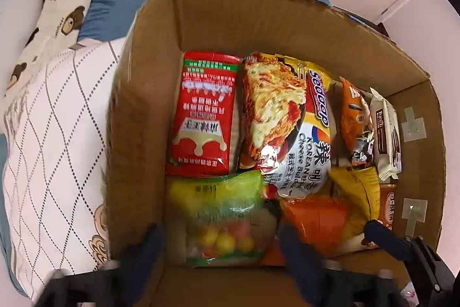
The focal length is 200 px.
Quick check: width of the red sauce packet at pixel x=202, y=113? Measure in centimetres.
5.6
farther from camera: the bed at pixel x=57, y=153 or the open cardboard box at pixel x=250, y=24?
bed
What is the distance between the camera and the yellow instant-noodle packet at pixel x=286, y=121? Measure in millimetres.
165
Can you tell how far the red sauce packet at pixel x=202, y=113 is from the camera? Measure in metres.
0.183
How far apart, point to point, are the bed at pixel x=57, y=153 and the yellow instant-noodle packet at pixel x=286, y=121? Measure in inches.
10.6
